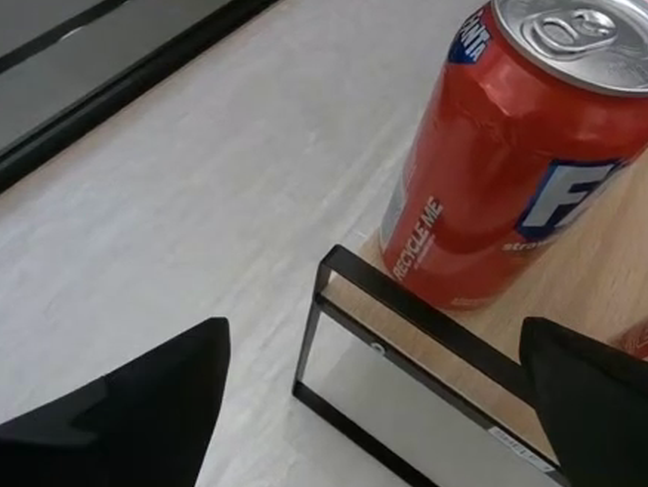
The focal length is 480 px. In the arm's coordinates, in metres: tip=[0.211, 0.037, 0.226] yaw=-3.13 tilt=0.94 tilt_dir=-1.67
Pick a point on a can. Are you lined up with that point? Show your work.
Can: at (522, 145)
Where the gripper would land if lowered straight down: (289, 483)
Error right in the image ≈ 0.040 m
Error up in the image ≈ 0.049 m
Image right, in the arm's axes = (cos(yaw), sin(yaw)) = (cos(-3.13), sin(-3.13)) = (-1.000, -0.012)
Image up, in the arm's axes = (-sin(yaw), cos(yaw)) = (0.012, -1.000)
Move = error right × image right + error up × image up = 0.040 × (-1.000, -0.012) + 0.049 × (0.012, -1.000) = (-0.039, -0.049) m
Target = tip + move = (0.211, 0.037) + (-0.039, -0.049) = (0.172, -0.012) m
Distance to move = √((-0.039)² + (-0.049)²) = 0.063 m
Lined up (within 0.02 m)? 0.063 ≥ 0.02, so no
